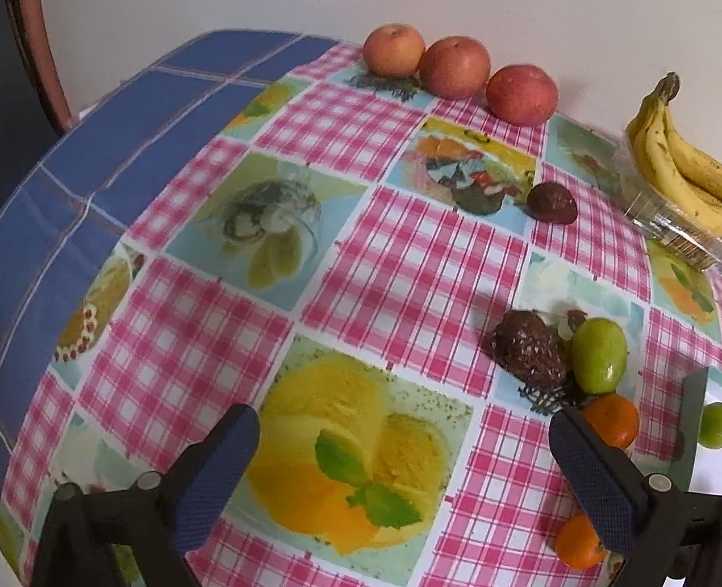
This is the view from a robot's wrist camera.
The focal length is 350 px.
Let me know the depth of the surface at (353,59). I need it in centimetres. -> The camera is 36.8 centimetres from the surface at (353,59).
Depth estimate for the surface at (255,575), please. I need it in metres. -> 0.135 metres.
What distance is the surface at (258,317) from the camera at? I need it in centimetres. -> The camera is 20.5 centimetres from the surface at (258,317).
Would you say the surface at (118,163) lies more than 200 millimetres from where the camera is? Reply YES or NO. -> YES
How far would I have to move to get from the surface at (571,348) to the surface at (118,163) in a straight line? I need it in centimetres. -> My estimate is 43.0 centimetres.
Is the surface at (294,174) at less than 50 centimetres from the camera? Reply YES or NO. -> YES
